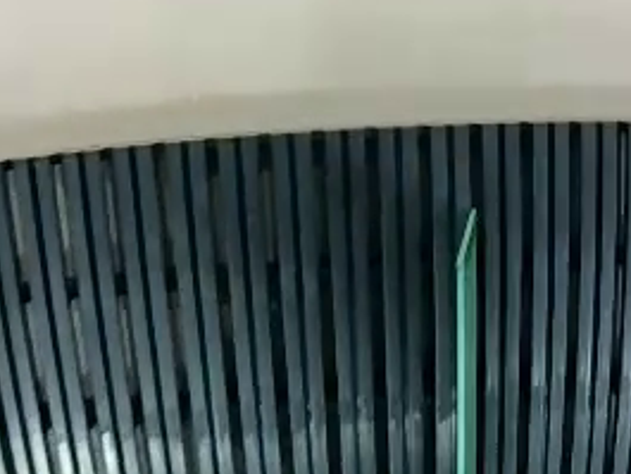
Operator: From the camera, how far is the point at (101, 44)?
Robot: Around 0.267 m.
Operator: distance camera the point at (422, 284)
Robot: The camera is 0.265 m from the point at (422, 284).
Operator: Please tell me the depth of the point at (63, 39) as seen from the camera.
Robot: It's roughly 0.266 m from the lens.
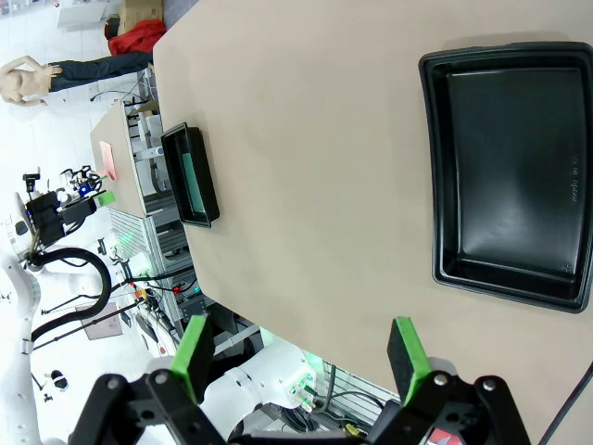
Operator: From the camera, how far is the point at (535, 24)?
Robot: Around 0.164 m.
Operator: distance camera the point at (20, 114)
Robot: The camera is 2.058 m from the point at (20, 114).
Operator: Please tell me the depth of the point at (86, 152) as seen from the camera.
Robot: It's roughly 2.595 m from the lens.
